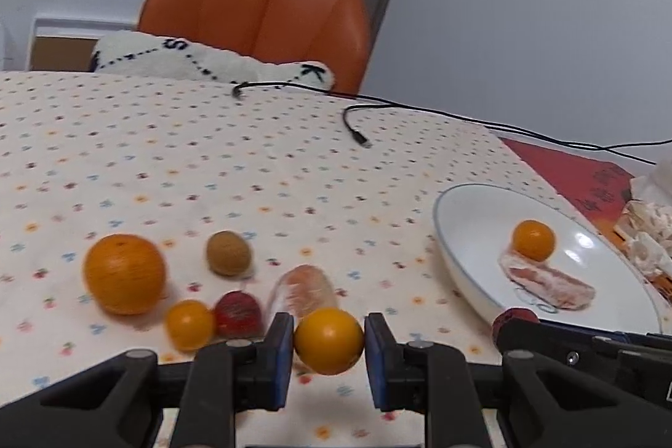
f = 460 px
Suppose the small orange fruit at column 328, row 340 stays put and the worktop at column 29, row 149 gets nudged away from it. Seen from the camera, does the worktop at column 29, row 149 slide left or right?
left
If a lamp at the camera lit two equally pale objects, which would get less light, the brown round fruit at column 229, row 262 or the orange chair at column 256, row 11?
the orange chair
If the worktop at column 29, row 149 is towed to the right on screen, is it being pulled toward the orange chair at column 256, row 11?
yes
If the photo were flipped upside down, which of the worktop at column 29, row 149 or the orange chair at column 256, row 11 would end up nearer the top edge?
the worktop
Turn the image upside down: which of the small orange fruit at column 328, row 340 or the brown round fruit at column 229, row 262 would now appear lower?
the brown round fruit
